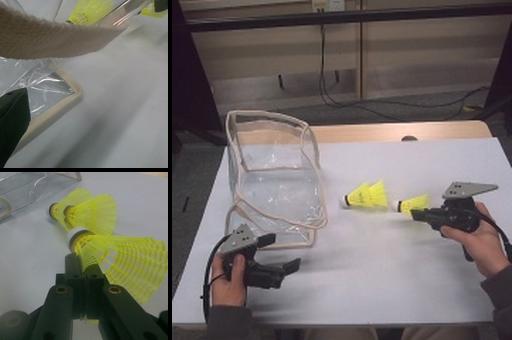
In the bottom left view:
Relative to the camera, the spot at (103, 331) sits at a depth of 7.1 centimeters.
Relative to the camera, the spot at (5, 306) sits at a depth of 16.0 centimeters.
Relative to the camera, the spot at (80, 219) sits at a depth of 20.9 centimeters.
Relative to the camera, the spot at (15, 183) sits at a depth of 37.7 centimeters.
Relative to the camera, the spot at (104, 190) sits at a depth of 31.3 centimeters.
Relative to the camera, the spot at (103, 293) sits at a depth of 7.2 centimeters.
